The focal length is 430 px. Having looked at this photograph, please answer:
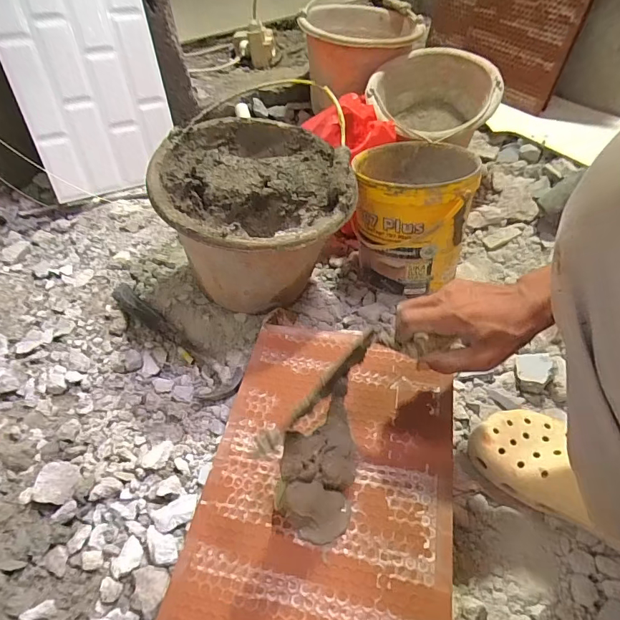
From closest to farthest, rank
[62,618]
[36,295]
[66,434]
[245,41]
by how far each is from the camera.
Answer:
1. [62,618]
2. [66,434]
3. [36,295]
4. [245,41]

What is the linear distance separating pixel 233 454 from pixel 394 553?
0.191m

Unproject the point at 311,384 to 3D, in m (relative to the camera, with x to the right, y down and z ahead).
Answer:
(0.002, 0.091, 0.520)

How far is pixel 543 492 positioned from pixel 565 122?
0.802 meters

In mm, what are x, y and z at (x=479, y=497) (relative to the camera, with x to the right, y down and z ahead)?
(199, 221, 504)

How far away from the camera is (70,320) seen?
68.9 centimetres

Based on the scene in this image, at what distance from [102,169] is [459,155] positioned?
2.160ft

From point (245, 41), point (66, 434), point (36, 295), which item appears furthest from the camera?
point (245, 41)

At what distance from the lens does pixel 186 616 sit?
1.242ft

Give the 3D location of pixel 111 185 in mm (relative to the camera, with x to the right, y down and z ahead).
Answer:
(-394, -248, 851)

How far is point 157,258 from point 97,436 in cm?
31.3

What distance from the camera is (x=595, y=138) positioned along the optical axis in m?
0.909

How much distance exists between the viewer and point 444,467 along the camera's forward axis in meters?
0.441

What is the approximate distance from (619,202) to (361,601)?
365mm

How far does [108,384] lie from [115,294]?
15.4 centimetres

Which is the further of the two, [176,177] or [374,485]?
[176,177]

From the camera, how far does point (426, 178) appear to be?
2.312 ft

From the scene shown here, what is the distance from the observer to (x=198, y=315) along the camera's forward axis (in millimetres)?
654

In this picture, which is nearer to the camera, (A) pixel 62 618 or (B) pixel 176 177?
(A) pixel 62 618

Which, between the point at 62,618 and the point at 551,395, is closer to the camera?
the point at 62,618

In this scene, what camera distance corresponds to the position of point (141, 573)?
1.462 ft

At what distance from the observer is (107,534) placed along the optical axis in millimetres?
490

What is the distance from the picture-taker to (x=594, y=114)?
901 mm
